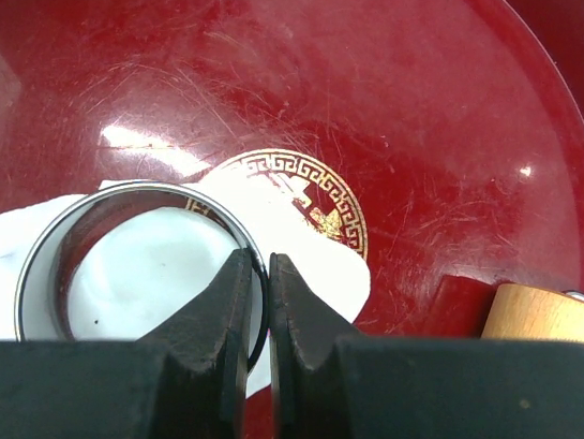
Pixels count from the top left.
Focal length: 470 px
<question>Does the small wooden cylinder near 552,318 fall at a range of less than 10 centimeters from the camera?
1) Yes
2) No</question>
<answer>2</answer>
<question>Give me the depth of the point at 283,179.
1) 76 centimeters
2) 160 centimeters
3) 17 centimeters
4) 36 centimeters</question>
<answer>3</answer>
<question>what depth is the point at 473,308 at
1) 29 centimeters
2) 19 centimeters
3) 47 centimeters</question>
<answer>2</answer>
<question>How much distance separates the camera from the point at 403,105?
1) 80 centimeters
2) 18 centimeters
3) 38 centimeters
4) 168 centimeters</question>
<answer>2</answer>
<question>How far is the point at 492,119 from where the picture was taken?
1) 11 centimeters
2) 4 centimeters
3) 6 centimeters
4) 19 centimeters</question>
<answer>4</answer>
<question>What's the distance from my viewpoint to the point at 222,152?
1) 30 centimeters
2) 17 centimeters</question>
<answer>2</answer>
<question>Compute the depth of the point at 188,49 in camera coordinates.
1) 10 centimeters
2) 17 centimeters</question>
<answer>2</answer>
